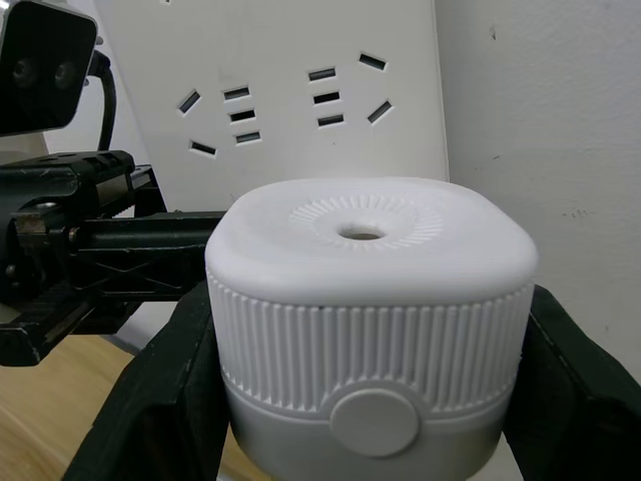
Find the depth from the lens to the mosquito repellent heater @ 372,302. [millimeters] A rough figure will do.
56 millimetres
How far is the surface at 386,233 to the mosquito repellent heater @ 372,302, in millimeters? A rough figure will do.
21 millimetres
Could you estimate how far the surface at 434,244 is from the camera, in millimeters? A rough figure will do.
65 millimetres
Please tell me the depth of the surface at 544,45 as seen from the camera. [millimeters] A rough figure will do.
144 millimetres
